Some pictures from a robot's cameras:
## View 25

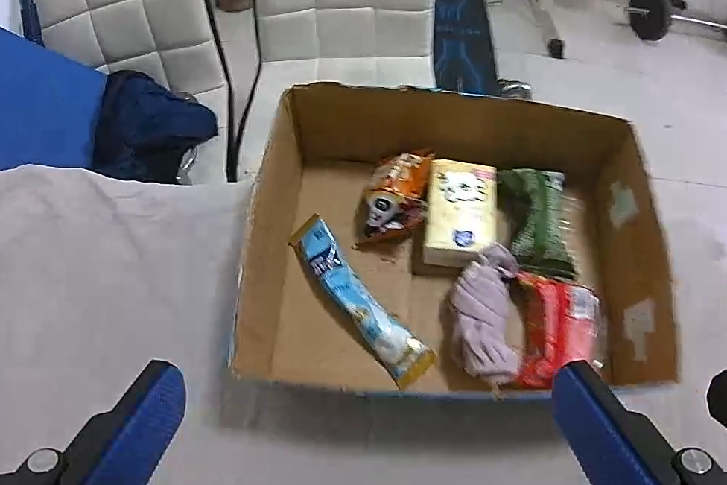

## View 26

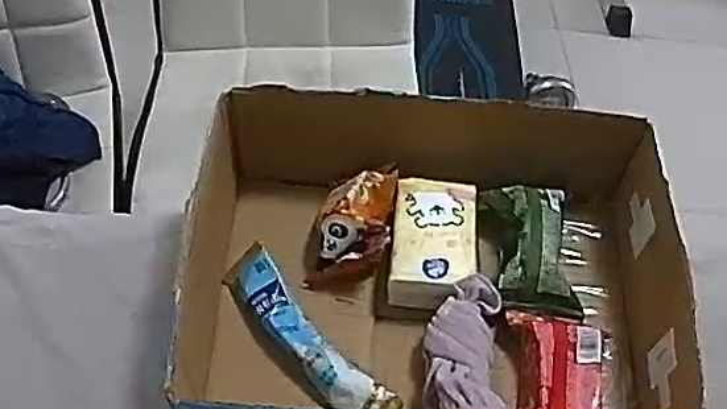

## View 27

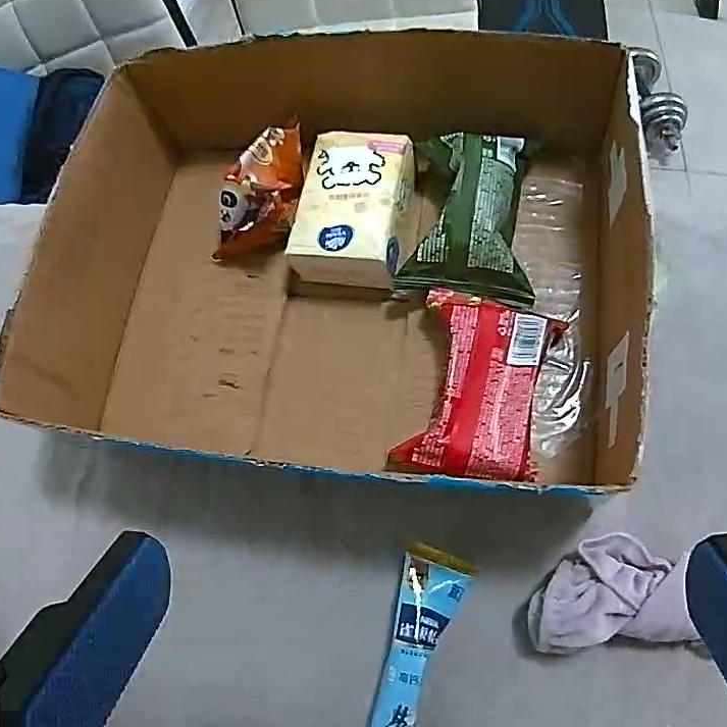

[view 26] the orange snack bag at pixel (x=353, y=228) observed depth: 590 millimetres
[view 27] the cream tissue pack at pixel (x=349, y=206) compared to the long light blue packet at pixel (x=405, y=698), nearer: the long light blue packet
